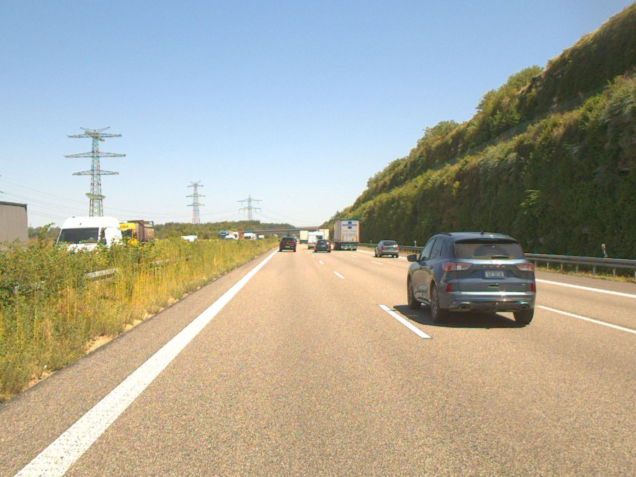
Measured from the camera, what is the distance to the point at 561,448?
18.4ft

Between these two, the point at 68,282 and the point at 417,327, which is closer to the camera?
the point at 68,282

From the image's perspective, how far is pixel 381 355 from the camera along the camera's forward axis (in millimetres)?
9915

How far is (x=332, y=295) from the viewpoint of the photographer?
20.3 meters

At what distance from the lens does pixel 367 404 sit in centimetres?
697

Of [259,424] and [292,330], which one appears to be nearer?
[259,424]

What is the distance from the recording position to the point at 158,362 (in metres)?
9.16

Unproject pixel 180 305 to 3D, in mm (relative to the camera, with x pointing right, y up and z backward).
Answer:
(-3125, -1446, -16906)

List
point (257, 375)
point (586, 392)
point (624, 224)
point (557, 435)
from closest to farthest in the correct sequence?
point (557, 435), point (586, 392), point (257, 375), point (624, 224)

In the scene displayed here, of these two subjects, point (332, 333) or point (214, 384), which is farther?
point (332, 333)

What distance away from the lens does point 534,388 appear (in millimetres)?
7821

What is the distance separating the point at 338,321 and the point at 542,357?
4.85m

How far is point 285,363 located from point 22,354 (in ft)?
10.2

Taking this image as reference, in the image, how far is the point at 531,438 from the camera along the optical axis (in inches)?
228

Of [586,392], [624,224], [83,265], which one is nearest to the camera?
[586,392]

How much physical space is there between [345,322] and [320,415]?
7285 mm

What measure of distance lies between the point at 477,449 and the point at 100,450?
278 cm

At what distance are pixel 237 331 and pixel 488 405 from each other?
598cm

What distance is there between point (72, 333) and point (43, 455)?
16.7 feet

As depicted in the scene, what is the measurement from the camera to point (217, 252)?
3694 centimetres

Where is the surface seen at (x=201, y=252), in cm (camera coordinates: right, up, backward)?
(-513, -57, -3257)

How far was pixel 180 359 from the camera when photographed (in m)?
9.34

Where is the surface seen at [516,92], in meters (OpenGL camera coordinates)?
(21.13, 14.80, -79.32)
